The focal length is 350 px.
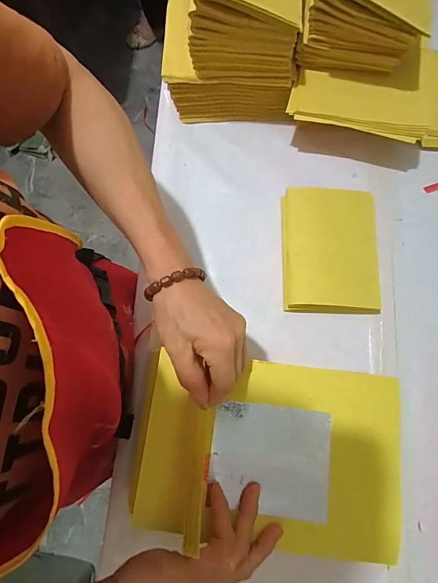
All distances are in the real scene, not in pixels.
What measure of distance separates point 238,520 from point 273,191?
0.38 m

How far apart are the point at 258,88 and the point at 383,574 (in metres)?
0.58

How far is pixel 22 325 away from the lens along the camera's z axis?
0.596ft

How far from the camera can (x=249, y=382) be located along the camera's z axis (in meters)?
0.33

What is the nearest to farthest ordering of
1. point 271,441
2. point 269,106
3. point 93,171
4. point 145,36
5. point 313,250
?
point 93,171 → point 271,441 → point 313,250 → point 269,106 → point 145,36

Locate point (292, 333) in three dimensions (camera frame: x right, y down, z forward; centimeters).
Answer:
(9.2, 5.2, 43.6)

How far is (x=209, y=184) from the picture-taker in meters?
0.48

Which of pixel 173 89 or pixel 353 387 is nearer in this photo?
pixel 353 387

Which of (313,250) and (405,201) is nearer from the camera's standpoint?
(313,250)

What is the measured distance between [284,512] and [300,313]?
0.22 meters

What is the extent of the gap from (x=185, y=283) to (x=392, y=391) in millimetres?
215

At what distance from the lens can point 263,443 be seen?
316 millimetres

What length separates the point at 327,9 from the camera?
36.1cm

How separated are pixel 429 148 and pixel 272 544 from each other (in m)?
0.52

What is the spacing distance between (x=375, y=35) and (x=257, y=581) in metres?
0.60

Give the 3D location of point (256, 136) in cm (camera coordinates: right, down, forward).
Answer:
(5.4, -22.2, 49.7)

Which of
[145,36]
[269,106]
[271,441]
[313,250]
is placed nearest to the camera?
[271,441]

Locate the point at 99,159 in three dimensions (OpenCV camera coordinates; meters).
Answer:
(-0.096, -0.107, 0.280)

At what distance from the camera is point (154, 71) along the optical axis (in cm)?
169.5

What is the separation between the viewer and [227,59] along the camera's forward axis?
0.41 metres

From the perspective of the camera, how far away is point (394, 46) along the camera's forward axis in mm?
383

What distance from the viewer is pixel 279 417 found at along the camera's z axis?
1.052 ft

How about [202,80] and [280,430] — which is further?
[202,80]
